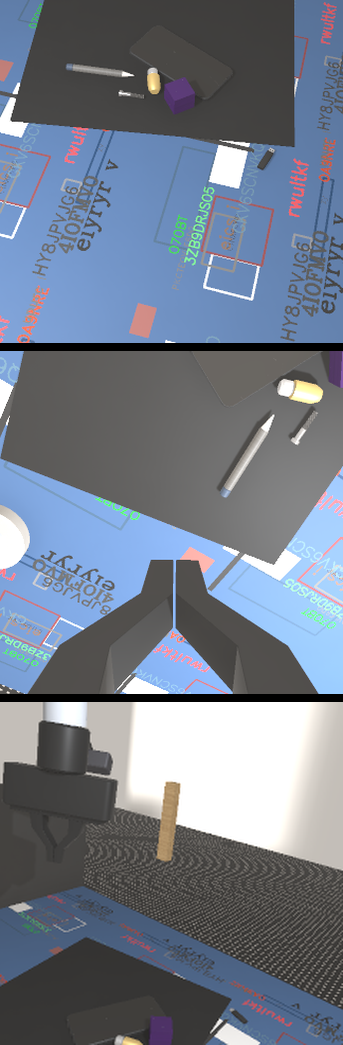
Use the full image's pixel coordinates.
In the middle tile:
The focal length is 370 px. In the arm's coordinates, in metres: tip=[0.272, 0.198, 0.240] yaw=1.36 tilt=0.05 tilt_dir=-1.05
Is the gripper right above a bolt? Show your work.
Bolt: at (303, 428)
Going straight down, the gripper lands at: (186, 401)
Offset right in the picture ~ 0.126 m
Offset up in the picture ~ -0.025 m
Picture right, in the arm's axes = (cos(yaw), sin(yaw)) = (cos(1.36), sin(1.36)) = (0.209, 0.978)
Picture up, in the arm's axes = (-sin(yaw), cos(yaw)) = (-0.978, 0.209)
Move = offset right * picture right + offset up * picture up = 0.126 * (0.209, 0.978) + (-0.025) * (-0.978, 0.209) = (0.051, 0.118) m
New position = tip + move = (0.272, 0.198) + (0.051, 0.118) = (0.323, 0.316) m
Distance to move = sqrt(0.051**2 + 0.118**2) = 0.129 m
Lined up (within 0.02 m)? 0.129 >= 0.02, so no
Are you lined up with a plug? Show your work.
Plug: at (300, 391)
Going straight down, the gripper lands at: (186, 401)
Offset right in the picture ~ 0.113 m
Offset up in the picture ~ 0.016 m
Picture right, in the arm's axes = (cos(yaw), sin(yaw)) = (cos(1.36), sin(1.36)) = (0.209, 0.978)
Picture up, in the arm's axes = (-sin(yaw), cos(yaw)) = (-0.978, 0.209)
Move = offset right * picture right + offset up * picture up = 0.113 * (0.209, 0.978) + 0.016 * (-0.978, 0.209) = (0.008, 0.114) m
New position = tip + move = (0.272, 0.198) + (0.008, 0.114) = (0.280, 0.312) m
Distance to move = sqrt(0.008**2 + 0.114**2) = 0.114 m
Lined up (within 0.02 m)? 0.114 >= 0.02, so no
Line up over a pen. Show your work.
Pen: at (246, 457)
Going straight down, the gripper lands at: (186, 401)
Offset right in the picture ~ 0.068 m
Offset up in the picture ~ -0.058 m
Picture right, in the arm's axes = (cos(yaw), sin(yaw)) = (cos(1.36), sin(1.36)) = (0.209, 0.978)
Picture up, in the arm's axes = (-sin(yaw), cos(yaw)) = (-0.978, 0.209)
Move = offset right * picture right + offset up * picture up = 0.068 * (0.209, 0.978) + (-0.058) * (-0.978, 0.209) = (0.071, 0.054) m
New position = tip + move = (0.272, 0.198) + (0.071, 0.054) = (0.343, 0.252) m
Distance to move = sqrt(0.071**2 + 0.054**2) = 0.089 m
Lined up before moving (within 0.02 m)? 0.089 >= 0.02, so no
